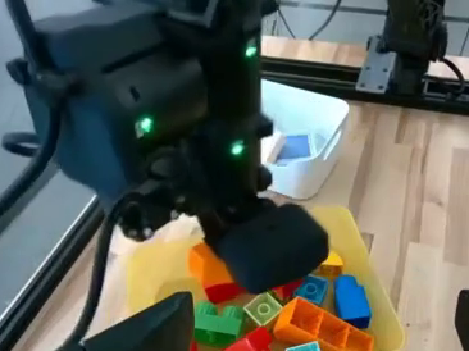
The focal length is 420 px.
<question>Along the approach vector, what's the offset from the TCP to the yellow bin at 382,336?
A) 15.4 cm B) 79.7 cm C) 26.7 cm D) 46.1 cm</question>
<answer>C) 26.7 cm</answer>
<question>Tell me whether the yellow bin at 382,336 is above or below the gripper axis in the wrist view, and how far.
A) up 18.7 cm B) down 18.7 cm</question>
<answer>B) down 18.7 cm</answer>
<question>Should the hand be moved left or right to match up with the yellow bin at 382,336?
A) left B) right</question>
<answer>B) right</answer>
